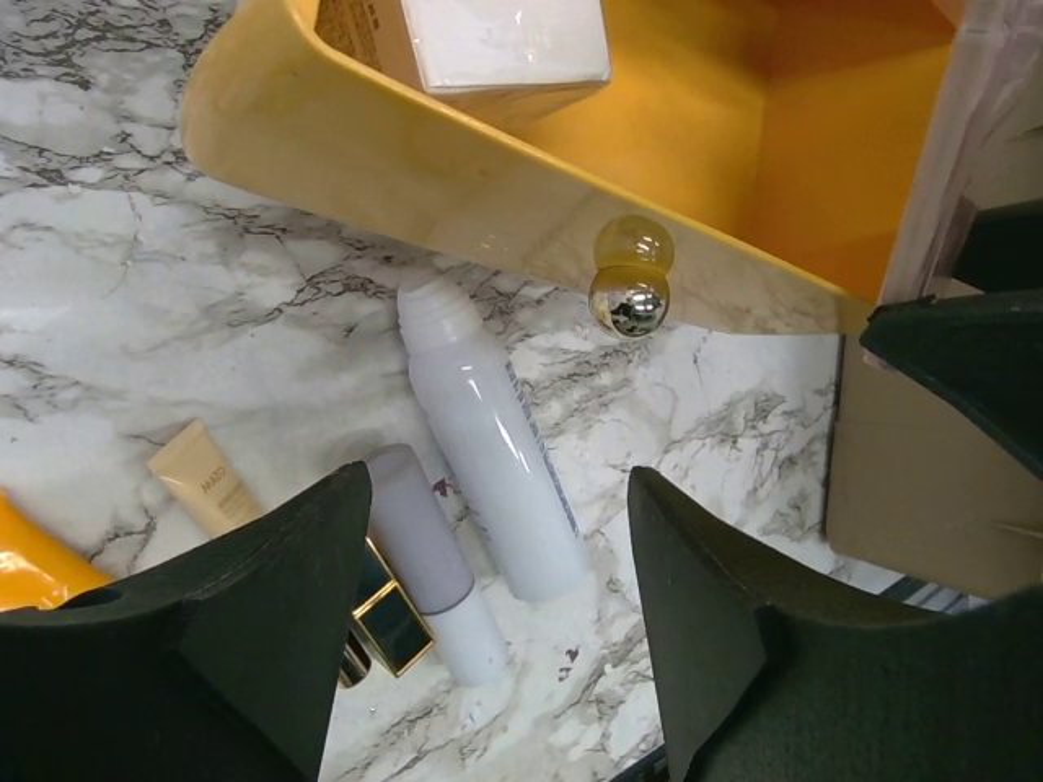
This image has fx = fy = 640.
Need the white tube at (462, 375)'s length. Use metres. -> 0.157 m
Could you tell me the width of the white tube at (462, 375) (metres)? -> 0.041 m
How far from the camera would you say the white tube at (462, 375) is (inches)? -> 10.4 in
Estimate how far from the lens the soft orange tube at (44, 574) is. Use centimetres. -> 20.2 cm
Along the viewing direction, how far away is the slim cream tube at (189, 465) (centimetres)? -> 22.7 cm
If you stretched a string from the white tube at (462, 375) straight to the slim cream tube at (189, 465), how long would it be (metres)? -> 0.107 m
